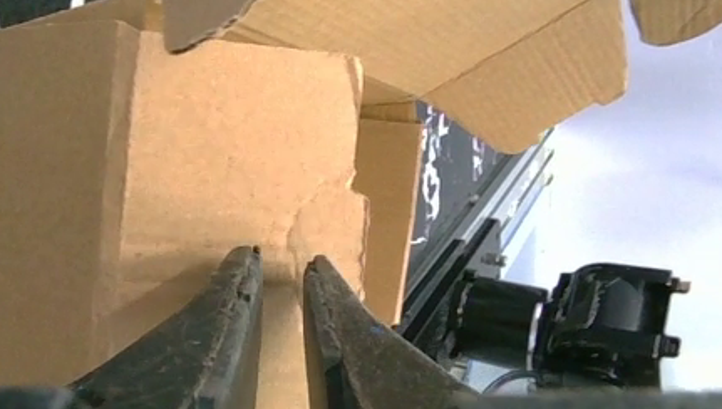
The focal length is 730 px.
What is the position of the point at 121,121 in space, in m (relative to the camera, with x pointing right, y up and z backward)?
(-0.046, 0.016, -0.134)

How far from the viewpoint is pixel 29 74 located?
153 mm

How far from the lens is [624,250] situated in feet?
2.618

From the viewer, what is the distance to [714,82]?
681 millimetres

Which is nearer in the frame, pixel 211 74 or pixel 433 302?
pixel 211 74

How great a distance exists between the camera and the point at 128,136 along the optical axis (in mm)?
133

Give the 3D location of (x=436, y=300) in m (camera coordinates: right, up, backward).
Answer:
(0.051, -0.067, -0.517)

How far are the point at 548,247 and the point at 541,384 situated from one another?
0.350 m

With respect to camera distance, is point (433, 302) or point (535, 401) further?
point (433, 302)

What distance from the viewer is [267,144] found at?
14.7cm

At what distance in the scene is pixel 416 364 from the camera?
89 millimetres

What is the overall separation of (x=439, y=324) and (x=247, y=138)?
15.56 inches

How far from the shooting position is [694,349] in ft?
1.549

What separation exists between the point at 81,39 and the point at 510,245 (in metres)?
0.592

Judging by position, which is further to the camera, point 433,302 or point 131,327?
point 433,302

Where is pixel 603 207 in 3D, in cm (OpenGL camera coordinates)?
(25.2, -0.2, -78.5)

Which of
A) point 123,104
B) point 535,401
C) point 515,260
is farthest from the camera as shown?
point 515,260

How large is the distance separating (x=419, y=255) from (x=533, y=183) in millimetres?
302

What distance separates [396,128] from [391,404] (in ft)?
0.740

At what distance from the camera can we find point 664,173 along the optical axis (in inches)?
29.20

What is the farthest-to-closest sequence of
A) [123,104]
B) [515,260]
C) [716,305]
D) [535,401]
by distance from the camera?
1. [515,260]
2. [716,305]
3. [123,104]
4. [535,401]

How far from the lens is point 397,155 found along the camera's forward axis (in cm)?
29.4

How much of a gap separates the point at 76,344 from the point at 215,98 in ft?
0.185
